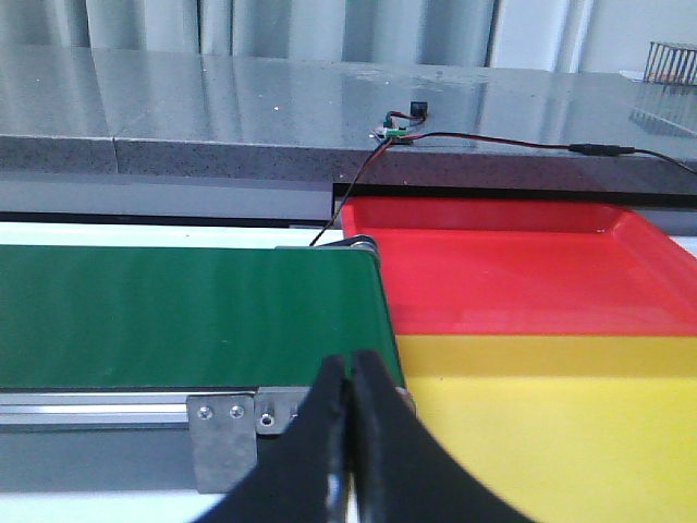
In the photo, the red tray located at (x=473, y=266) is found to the right of the gripper.
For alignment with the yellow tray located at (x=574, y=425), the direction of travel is right.
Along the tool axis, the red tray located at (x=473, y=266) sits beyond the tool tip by 39.1 centimetres.
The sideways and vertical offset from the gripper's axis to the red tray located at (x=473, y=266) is 12.6 centimetres right and 13.1 centimetres down.
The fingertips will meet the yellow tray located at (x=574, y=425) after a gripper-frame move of 14.5 centimetres right, 15.5 centimetres down and 18.2 centimetres forward.
